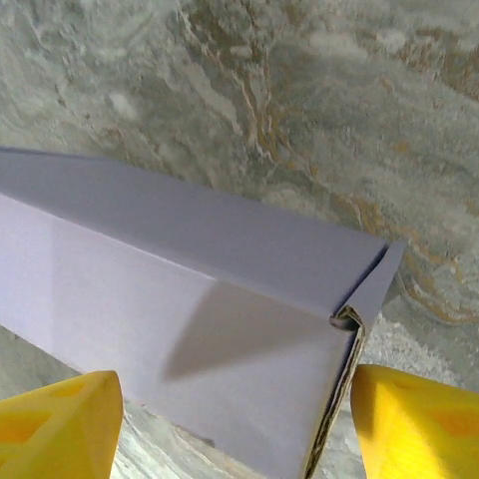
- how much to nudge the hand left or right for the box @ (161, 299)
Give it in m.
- 0.018 m left.
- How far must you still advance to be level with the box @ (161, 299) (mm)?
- 11 mm.
